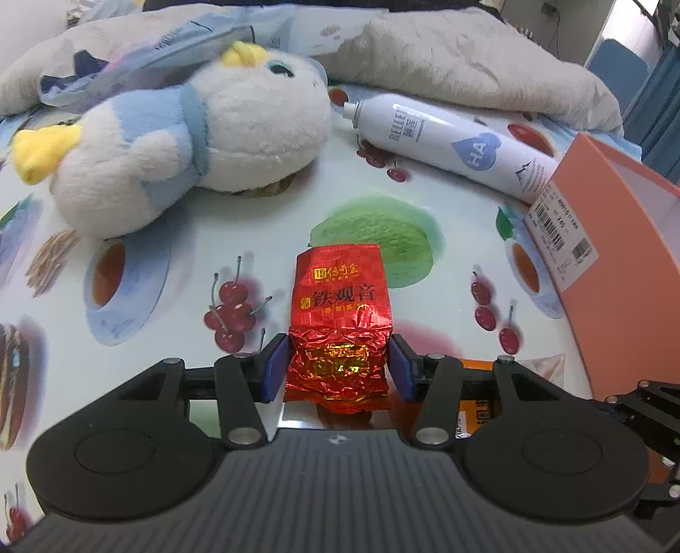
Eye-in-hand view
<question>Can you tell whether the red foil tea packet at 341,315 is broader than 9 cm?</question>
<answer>No</answer>
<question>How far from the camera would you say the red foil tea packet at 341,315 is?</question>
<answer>~15.7 cm</answer>
